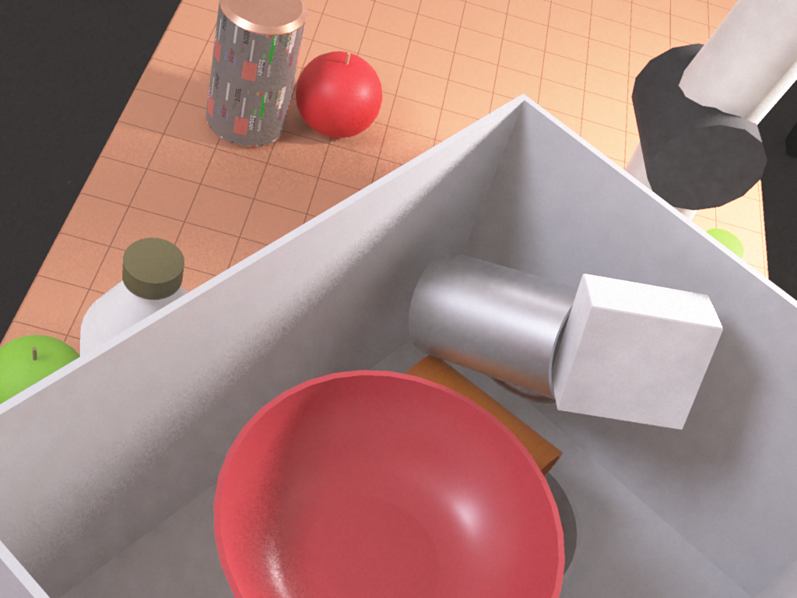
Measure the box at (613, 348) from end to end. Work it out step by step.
Physical size ≈ 8.0 cm
Endpoints: (561, 340), (708, 365)
Size in the image = √((708 − 561)² + (365 − 340)²) = 149 px
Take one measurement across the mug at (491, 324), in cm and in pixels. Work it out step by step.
Physical size ≈ 6.4 cm
Endpoints: (478, 372), (508, 268)
Size in the image = √((508 − 478)² + (372 − 268)²) = 108 px
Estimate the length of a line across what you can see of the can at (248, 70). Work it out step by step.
Physical size ≈ 6.5 cm
Endpoints: (211, 66), (294, 76)
Size in the image = √((294 − 211)² + (76 − 66)²) = 84 px
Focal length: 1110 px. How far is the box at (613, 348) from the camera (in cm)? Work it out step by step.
Distance from the camera = focal length × physical size / size in the image = 1110 × 8.0 / 149 = 59.6 cm
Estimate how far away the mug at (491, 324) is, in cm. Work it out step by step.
Distance from the camera = focal length × physical size / size in the image = 1110 × 6.4 / 108 = 65.8 cm
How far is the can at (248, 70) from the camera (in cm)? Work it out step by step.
Distance from the camera = focal length × physical size / size in the image = 1110 × 6.5 / 84 = 85.9 cm
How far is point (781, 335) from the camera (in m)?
0.620
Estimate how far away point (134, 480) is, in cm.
60.4
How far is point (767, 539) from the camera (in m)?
0.702
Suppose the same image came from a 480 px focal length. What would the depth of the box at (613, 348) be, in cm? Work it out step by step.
Distance from the camera = focal length × physical size / size in the image = 480 × 8.0 / 149 = 25.8 cm
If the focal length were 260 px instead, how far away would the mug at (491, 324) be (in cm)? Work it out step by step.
Distance from the camera = focal length × physical size / size in the image = 260 × 6.4 / 108 = 15.4 cm
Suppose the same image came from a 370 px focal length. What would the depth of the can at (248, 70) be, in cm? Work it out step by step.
Distance from the camera = focal length × physical size / size in the image = 370 × 6.5 / 84 = 28.6 cm
